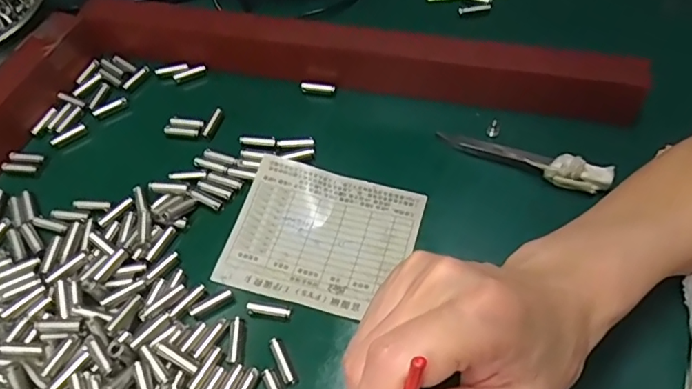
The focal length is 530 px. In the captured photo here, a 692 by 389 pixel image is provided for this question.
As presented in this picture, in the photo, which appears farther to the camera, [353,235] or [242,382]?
[353,235]

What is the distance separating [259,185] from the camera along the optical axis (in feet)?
1.108

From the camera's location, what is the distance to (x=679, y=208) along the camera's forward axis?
0.820 feet

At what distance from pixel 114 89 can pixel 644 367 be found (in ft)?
1.272

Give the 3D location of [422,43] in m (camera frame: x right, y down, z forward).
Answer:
(0.050, -0.099, 0.348)

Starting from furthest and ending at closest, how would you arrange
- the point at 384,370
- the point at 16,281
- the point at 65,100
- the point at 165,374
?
the point at 65,100
the point at 16,281
the point at 165,374
the point at 384,370

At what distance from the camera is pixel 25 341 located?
28.2 cm

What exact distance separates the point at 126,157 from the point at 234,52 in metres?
0.109

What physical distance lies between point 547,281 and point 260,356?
15.2cm

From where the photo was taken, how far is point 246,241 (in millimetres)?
321

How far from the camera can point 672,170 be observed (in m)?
0.266

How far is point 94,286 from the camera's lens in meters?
0.290

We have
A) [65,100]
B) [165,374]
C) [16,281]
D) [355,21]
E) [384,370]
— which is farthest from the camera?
[355,21]

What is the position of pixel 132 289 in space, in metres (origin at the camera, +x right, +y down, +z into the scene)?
(-0.120, 0.053, 0.299)

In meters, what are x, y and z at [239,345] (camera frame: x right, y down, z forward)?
(-0.057, 0.080, 0.282)

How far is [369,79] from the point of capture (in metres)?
0.379

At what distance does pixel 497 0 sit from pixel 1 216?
0.389 metres

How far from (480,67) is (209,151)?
0.185m

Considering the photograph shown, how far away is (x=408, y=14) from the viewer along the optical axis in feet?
1.435

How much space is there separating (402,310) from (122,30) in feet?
1.080

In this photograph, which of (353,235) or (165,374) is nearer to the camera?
(165,374)

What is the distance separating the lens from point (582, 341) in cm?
19.7

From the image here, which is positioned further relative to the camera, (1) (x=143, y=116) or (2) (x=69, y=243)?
(1) (x=143, y=116)
